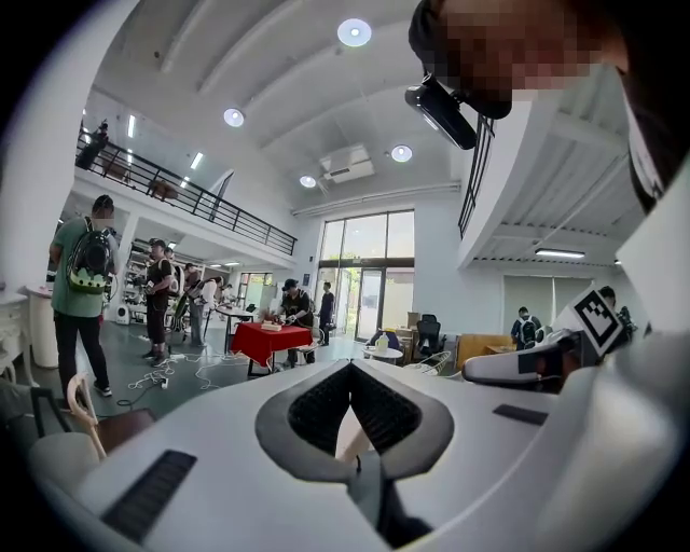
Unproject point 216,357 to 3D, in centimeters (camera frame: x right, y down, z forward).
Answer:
(-215.4, 126.5, 211.1)

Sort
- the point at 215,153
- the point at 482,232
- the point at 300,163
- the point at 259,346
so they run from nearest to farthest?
the point at 259,346 < the point at 482,232 < the point at 215,153 < the point at 300,163

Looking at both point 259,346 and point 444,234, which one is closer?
point 259,346

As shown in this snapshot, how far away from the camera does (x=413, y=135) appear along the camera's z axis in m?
3.372

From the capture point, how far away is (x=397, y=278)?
4750 mm

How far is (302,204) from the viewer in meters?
6.622

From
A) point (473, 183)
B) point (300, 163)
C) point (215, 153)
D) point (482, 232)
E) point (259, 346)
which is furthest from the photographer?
point (300, 163)

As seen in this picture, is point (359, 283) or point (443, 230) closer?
point (443, 230)

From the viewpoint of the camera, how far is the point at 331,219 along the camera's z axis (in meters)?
6.119

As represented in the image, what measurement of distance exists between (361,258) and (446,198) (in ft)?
10.622

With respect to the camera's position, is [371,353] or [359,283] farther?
[359,283]

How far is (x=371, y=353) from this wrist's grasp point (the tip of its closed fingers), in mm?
1771

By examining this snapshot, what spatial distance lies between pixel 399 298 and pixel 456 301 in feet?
5.109

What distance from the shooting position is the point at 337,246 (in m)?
5.894

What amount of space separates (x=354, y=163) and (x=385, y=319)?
467.0cm

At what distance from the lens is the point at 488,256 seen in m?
3.258

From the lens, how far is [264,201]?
5.209 m

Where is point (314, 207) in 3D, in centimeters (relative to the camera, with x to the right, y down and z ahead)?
(-126.9, -275.0, 582.2)

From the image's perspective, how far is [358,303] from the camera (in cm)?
513.1

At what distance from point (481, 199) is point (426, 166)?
3549mm

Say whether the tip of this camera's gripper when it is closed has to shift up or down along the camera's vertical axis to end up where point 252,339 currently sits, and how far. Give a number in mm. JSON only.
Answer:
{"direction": "down", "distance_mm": 624}

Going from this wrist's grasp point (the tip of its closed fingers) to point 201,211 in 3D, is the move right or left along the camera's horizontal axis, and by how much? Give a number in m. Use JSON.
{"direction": "left", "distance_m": 4.133}

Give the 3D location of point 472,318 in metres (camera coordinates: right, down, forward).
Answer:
(3.060, 0.943, 3.406)

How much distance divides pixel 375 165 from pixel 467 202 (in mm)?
3197

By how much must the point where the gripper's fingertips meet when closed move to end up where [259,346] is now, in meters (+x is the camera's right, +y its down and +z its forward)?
(-0.973, 0.671, 1.480)

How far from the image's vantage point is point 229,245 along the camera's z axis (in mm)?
4022

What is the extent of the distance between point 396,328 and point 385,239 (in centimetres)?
274.2
